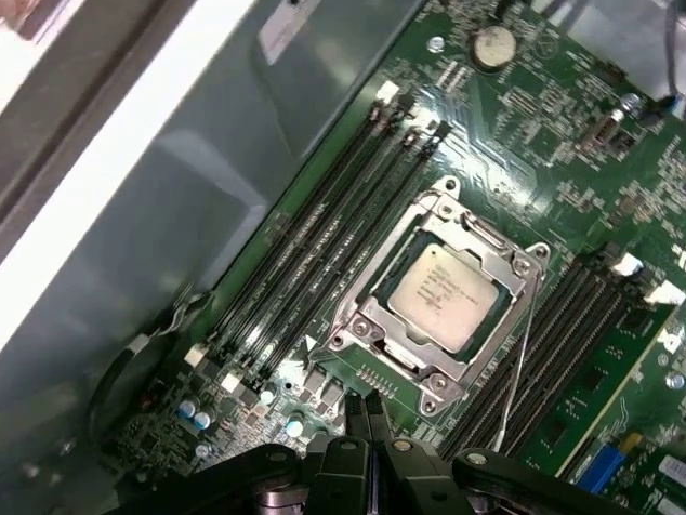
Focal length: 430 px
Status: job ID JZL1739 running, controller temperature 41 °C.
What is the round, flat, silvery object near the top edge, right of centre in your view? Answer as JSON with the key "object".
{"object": "coin cell battery"}

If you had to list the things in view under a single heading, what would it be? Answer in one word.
Electronics

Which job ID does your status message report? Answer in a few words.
JZL1739

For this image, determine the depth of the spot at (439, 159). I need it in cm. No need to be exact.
21 cm

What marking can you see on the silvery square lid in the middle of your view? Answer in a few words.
lines of small printed text

